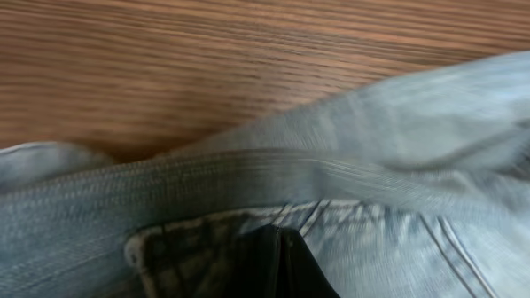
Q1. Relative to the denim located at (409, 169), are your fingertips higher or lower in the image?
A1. lower

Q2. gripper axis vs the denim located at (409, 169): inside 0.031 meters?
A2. nope

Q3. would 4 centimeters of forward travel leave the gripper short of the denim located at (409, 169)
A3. yep

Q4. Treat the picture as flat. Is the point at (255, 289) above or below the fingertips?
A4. below

